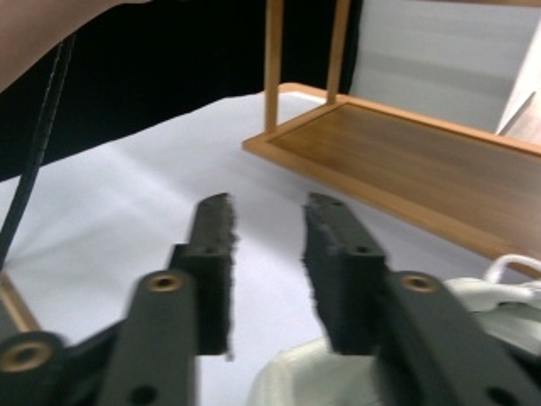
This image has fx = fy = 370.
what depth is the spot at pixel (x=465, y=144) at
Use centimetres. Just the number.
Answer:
47.1
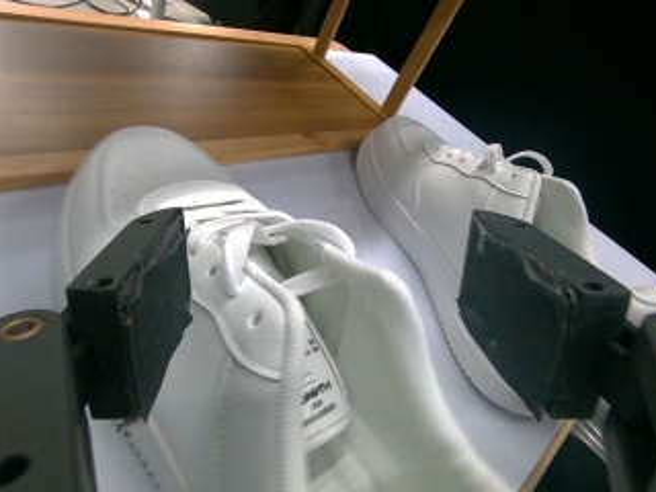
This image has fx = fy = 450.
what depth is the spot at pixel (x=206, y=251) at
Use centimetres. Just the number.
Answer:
16.7
